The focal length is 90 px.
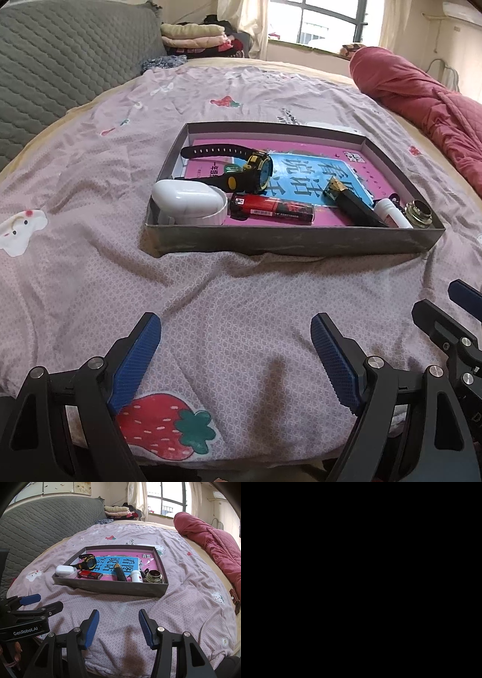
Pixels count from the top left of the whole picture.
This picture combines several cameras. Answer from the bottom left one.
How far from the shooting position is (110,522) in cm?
125.6

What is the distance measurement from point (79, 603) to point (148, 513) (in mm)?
2999

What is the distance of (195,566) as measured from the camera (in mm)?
285

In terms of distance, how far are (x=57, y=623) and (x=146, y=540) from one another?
57.6 centimetres

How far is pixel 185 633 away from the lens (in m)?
0.06

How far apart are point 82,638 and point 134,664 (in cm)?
9.6

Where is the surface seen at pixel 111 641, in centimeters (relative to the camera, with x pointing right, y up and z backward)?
(-1.3, -8.4, -12.7)

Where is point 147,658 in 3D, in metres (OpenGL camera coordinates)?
(0.041, -0.106, -0.104)

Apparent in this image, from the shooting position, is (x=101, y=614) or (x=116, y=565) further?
(x=116, y=565)

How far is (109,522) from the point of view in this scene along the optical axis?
4.069 ft

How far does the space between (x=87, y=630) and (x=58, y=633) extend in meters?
0.12

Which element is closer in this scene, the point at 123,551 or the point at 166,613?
the point at 166,613

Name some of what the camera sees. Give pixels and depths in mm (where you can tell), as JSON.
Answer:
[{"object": "tray", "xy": [111, 588], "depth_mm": 195}, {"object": "red quilt", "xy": [211, 542]}]

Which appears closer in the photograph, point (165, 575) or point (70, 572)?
point (165, 575)

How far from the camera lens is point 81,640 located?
0.213ft

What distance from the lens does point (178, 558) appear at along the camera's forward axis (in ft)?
1.05

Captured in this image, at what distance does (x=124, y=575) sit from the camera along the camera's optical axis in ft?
0.69

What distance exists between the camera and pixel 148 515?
6.665 feet
